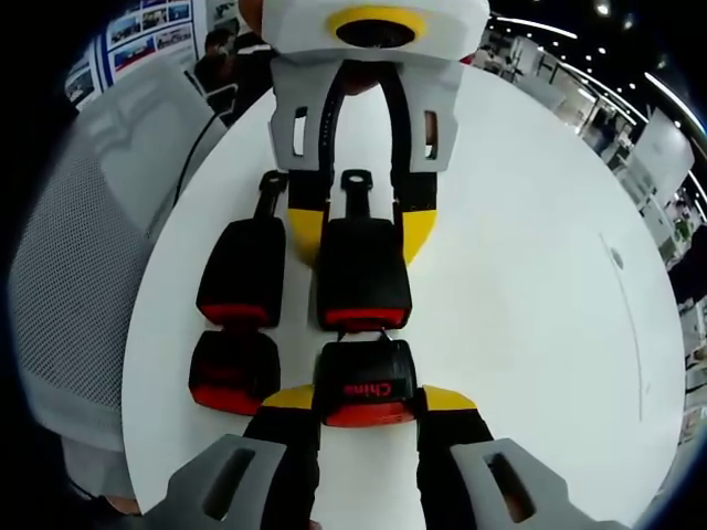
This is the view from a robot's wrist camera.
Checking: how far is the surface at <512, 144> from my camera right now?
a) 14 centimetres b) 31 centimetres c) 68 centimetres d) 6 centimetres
b
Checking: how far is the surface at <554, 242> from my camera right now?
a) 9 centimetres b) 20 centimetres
b
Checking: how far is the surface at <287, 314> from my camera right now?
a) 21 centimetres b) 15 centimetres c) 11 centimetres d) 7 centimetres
b
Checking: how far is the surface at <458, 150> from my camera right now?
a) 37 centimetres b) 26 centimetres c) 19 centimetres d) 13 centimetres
b
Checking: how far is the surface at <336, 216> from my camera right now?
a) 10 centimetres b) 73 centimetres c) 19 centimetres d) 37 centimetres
c
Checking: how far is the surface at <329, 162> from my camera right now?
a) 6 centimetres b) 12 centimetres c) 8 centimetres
b
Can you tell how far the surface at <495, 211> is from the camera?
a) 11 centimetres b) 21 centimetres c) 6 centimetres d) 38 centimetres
b
